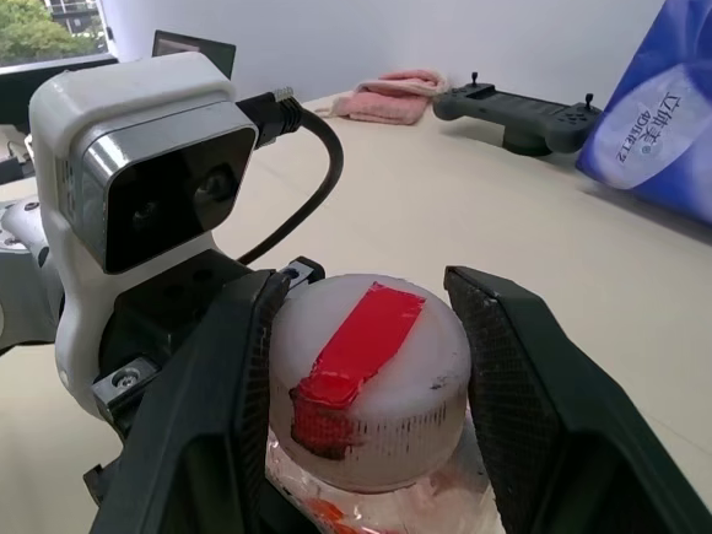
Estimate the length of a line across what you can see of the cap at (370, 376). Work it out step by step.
Physical size ≈ 3.8 cm
Edge pixels: (370, 275), (370, 492)
Apparent size = 492 - 275 = 217 px
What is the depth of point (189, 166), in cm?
11.8
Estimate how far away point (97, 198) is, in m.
0.108
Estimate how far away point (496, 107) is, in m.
0.658
